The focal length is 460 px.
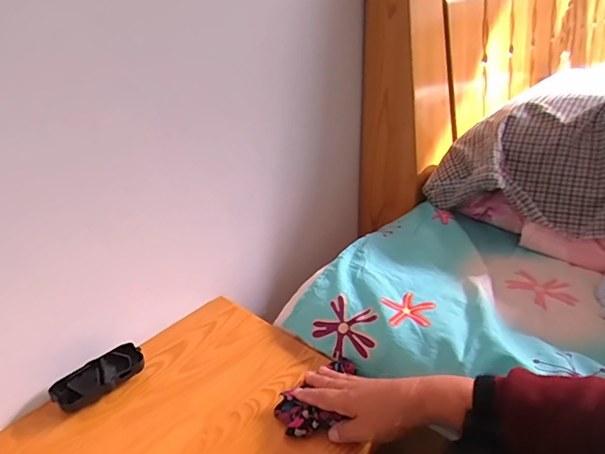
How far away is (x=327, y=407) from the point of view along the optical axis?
491mm

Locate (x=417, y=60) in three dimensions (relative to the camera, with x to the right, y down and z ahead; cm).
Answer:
(21.0, -30.4, 83.2)

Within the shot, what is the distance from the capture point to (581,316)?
0.61 meters

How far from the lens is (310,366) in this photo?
0.59m

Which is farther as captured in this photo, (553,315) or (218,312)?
(218,312)

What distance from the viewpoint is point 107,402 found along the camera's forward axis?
55.8cm

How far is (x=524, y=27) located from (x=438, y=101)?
433 millimetres

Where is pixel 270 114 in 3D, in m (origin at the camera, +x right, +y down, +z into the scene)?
(-0.058, -0.204, 0.830)

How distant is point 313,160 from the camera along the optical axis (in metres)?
0.89

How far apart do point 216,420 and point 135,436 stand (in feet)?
0.30

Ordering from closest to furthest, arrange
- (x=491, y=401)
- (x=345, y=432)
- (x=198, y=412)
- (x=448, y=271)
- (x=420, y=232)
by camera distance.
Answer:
(x=491, y=401) → (x=345, y=432) → (x=198, y=412) → (x=448, y=271) → (x=420, y=232)

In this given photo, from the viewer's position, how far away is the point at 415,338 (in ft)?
1.83

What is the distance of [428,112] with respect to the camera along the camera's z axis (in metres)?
0.88

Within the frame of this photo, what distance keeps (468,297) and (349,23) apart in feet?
1.58

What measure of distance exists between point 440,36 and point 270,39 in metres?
0.29

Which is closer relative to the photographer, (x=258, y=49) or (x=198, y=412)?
(x=198, y=412)

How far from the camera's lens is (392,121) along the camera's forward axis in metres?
0.82

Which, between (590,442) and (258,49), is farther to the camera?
(258,49)

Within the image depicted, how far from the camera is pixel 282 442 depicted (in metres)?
0.50

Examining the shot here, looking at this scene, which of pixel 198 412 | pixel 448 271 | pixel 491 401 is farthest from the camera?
pixel 448 271

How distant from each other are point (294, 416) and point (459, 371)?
7.56 inches

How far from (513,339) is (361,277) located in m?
0.21

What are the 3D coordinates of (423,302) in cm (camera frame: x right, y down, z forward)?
(16.0, 10.0, 60.5)
